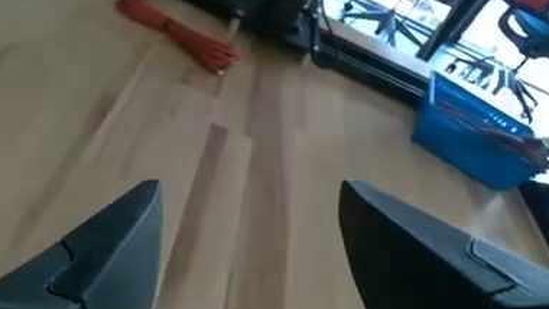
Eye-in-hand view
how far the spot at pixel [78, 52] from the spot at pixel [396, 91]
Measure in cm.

43.6

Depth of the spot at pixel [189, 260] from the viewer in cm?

33.0

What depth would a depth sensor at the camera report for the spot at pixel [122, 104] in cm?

40.7

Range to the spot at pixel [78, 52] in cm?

42.7

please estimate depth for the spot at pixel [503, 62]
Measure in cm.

340.9

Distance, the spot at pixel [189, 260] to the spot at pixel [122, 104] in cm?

16.1

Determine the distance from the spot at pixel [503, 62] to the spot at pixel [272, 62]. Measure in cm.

327.0

